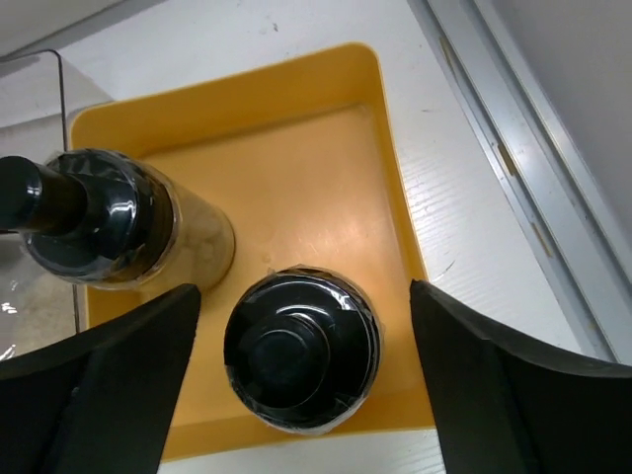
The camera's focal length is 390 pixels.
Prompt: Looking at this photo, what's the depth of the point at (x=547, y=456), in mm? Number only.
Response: 64

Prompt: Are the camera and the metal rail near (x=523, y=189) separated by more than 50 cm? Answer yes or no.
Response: No.

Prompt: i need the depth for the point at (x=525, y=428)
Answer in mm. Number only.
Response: 67

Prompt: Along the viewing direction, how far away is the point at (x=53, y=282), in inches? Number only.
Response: 11

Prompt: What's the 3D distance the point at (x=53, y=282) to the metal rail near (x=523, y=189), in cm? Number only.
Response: 33

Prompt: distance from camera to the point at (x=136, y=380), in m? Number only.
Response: 0.10

